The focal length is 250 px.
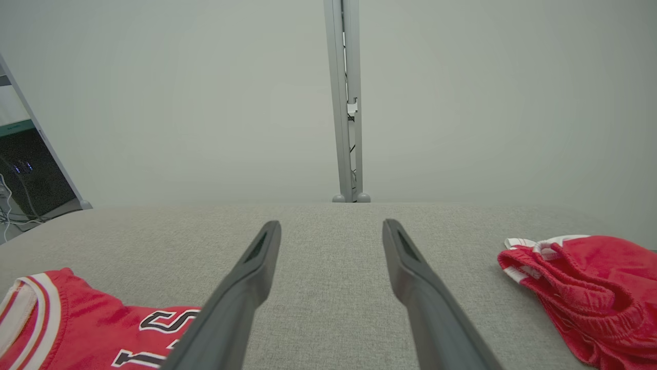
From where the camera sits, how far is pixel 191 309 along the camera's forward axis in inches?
8.74

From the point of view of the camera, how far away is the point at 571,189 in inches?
25.21

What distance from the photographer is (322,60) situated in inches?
23.41

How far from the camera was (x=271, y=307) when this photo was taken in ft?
0.822

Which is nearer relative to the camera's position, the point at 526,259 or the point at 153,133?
the point at 526,259

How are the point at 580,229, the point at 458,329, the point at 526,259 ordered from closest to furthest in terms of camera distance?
the point at 458,329, the point at 526,259, the point at 580,229

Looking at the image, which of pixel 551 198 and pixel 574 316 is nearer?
pixel 574 316

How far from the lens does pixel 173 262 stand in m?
0.326

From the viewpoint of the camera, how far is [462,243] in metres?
0.318

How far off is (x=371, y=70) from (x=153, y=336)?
626 mm

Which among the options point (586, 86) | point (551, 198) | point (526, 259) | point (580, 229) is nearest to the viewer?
point (526, 259)

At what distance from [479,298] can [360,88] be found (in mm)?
534

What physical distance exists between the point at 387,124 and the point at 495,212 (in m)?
0.356

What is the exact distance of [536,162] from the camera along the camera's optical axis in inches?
24.58

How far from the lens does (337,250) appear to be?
1.049 feet

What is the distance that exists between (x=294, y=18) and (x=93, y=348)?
65.7cm

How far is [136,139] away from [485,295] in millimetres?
958

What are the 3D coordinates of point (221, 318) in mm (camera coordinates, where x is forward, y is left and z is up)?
(65, 27, -29)

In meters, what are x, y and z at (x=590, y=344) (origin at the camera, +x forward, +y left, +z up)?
(0.182, -0.202, -0.107)

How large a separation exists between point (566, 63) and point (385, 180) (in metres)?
0.464

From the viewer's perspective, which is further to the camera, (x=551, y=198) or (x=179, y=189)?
(x=179, y=189)

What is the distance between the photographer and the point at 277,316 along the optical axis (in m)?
0.241

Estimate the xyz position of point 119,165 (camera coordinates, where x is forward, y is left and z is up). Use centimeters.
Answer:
(83.1, 69.3, 13.2)
